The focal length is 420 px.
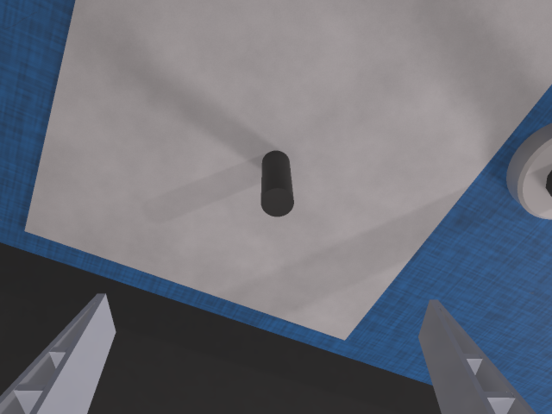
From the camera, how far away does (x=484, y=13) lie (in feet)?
1.021

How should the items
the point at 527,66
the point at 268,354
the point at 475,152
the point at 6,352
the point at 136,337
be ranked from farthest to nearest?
the point at 268,354, the point at 136,337, the point at 6,352, the point at 475,152, the point at 527,66

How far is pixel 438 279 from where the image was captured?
44.6cm

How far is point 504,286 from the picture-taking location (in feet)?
1.486

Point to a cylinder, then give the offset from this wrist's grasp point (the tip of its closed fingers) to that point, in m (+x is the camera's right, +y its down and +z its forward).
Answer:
(276, 185), offset (0.003, -0.052, 0.171)

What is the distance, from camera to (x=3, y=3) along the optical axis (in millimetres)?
305

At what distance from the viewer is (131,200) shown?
1.271ft

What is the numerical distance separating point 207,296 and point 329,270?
134mm

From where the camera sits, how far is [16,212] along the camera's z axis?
39.5 cm

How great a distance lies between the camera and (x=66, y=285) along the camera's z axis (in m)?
0.794

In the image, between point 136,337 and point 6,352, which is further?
point 136,337

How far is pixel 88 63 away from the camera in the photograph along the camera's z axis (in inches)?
12.78

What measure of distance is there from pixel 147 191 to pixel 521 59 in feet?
1.087

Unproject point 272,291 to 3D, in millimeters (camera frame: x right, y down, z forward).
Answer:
(-3, 90, 447)

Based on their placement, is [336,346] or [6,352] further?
[6,352]

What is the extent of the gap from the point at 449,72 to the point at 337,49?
3.65 inches

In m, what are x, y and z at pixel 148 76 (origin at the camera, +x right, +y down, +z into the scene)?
(-0.101, -0.103, 0.330)

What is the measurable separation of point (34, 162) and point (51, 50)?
103 millimetres
